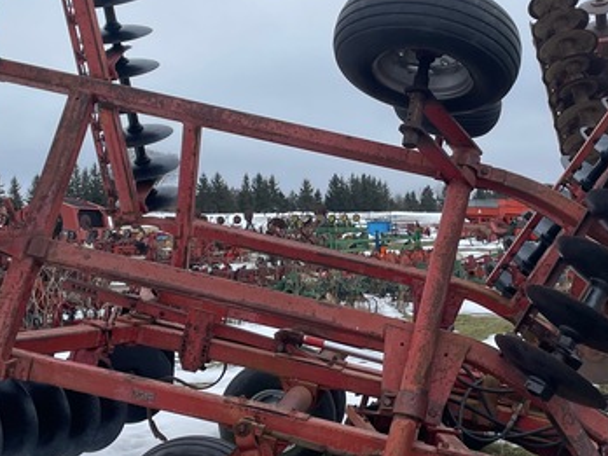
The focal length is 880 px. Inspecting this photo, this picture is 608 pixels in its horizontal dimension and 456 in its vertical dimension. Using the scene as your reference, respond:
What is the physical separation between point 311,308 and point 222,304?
0.46 meters

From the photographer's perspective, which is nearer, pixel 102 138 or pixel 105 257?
pixel 105 257

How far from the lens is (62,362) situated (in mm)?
3730

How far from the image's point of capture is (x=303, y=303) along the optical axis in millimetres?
3822

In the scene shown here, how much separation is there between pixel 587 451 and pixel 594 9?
4751mm

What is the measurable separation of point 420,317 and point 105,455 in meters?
3.40

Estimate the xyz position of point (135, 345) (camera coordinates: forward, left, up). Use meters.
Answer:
(5.28, 0.99, -0.69)

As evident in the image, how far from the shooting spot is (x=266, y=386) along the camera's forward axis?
6274 mm

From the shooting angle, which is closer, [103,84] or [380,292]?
[103,84]

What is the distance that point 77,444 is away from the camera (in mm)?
4871

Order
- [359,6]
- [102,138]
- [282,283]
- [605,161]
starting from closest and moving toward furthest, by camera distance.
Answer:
[359,6] → [605,161] → [102,138] → [282,283]

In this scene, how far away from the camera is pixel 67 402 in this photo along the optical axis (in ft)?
15.4

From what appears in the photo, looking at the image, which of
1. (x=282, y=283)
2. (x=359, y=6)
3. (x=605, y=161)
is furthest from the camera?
(x=282, y=283)

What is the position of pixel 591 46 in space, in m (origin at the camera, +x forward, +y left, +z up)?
(7.45, -2.50, 1.58)

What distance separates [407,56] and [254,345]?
72.5 inches

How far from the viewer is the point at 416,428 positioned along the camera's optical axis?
134 inches

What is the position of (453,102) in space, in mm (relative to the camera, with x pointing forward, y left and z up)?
(3862, -668, 560)

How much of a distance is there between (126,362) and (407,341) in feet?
7.81

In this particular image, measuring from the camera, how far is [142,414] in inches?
218

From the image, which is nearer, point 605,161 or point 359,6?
point 359,6

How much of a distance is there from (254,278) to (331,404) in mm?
9204

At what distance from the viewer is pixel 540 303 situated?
3.57m

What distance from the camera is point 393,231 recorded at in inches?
1063
